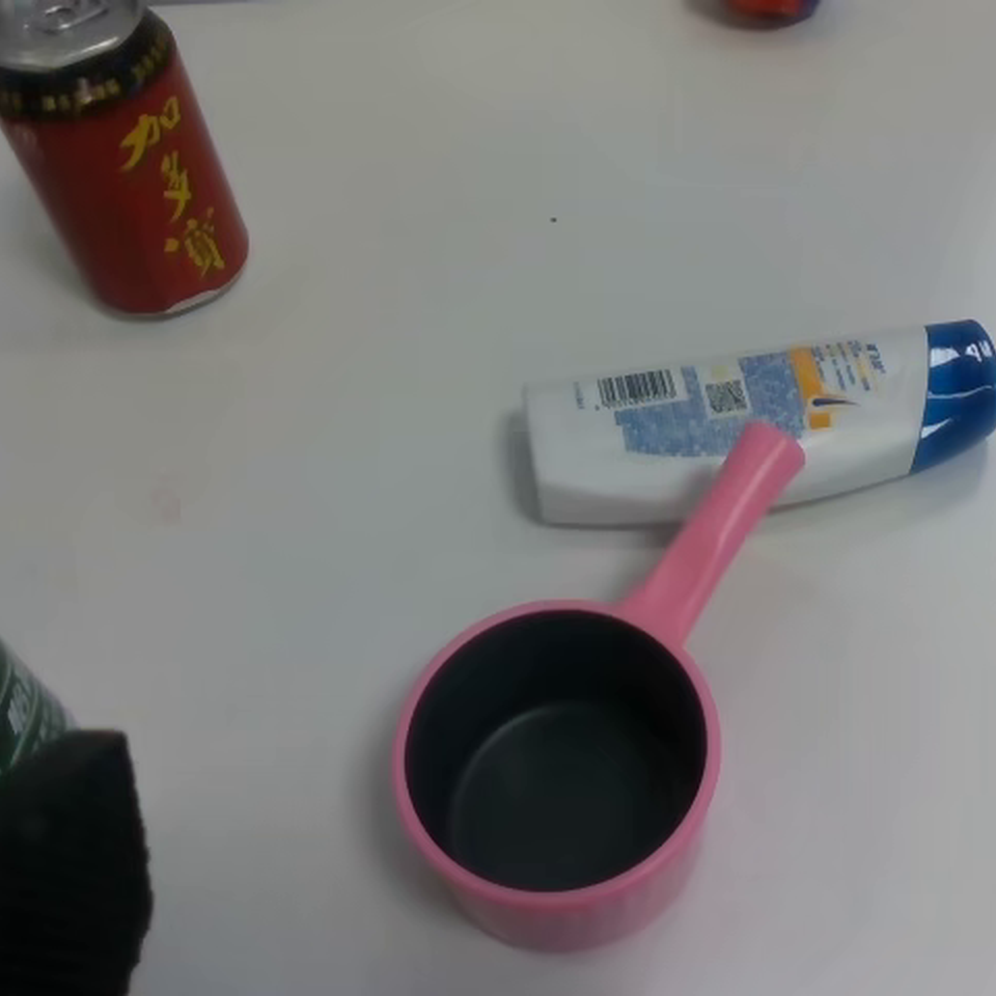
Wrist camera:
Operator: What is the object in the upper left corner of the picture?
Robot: A red drink can
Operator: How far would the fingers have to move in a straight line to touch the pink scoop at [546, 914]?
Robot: 21 centimetres
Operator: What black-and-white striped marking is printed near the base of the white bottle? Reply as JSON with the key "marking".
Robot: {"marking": "barcode"}
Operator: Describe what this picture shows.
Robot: A pink pot with a dark interior, a white bottle with a blue cap lying on its side, and a red drink can sit on a white surface, with other objects partly visible at the edges.
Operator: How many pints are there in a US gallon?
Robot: There are 8 pints in a US gallon.
